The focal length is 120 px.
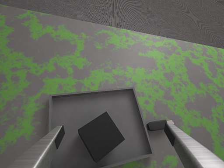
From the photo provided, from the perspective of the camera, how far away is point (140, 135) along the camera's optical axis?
0.748 feet

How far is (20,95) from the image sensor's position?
218 millimetres

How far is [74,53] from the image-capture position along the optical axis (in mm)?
288

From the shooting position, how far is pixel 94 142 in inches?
6.41

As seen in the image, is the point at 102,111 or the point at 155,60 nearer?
the point at 102,111

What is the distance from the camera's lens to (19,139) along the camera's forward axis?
18.9 cm

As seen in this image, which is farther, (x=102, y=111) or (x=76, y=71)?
(x=76, y=71)

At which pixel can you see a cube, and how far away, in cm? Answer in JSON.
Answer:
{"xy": [100, 136], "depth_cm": 16.8}

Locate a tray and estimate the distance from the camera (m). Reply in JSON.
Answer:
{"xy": [88, 109], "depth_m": 0.230}

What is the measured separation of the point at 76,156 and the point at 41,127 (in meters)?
0.075

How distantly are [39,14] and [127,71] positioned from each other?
276 millimetres

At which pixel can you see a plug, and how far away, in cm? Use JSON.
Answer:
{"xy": [157, 125], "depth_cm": 23.5}

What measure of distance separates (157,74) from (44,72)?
25.9 cm

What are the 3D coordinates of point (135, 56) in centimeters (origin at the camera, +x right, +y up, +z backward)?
(6.2, 7.1, -32.4)

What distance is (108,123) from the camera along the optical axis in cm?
17.9

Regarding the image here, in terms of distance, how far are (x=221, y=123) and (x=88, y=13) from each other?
1836 millimetres

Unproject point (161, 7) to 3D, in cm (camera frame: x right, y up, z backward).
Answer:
(89.1, 137.8, -220.3)

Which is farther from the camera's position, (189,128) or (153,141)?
(189,128)

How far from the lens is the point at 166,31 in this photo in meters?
1.872

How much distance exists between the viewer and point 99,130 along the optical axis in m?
0.172
